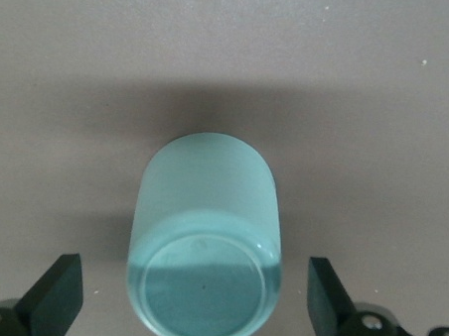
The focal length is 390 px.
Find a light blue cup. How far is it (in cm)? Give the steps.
Location: (205, 264)
Opposite edges: (131, 240), (279, 240)
Size in pixels = 279 - 131 = 148 px
Actual size ≈ 5.4 cm
Distance = focal length × actual size / size in pixels = 390 × 5.4 / 148 = 14.2 cm
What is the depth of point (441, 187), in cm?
21.4
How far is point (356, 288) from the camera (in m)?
0.228
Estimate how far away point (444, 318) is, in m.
0.232
